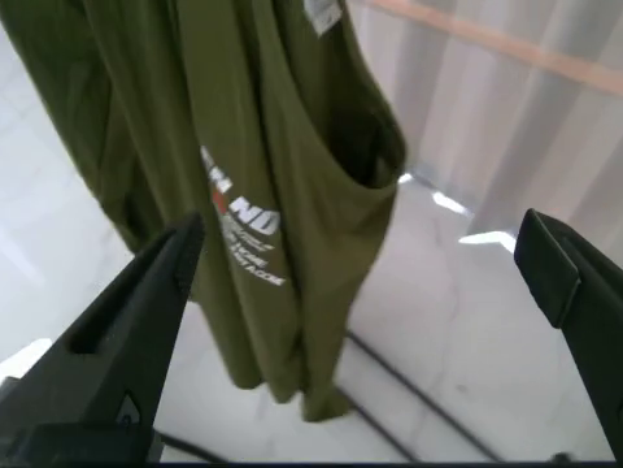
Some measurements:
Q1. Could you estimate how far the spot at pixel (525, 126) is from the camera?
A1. 113.7 centimeters

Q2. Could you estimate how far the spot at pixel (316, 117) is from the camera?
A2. 28.6 centimeters

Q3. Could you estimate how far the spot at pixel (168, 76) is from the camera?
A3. 31.7 centimeters

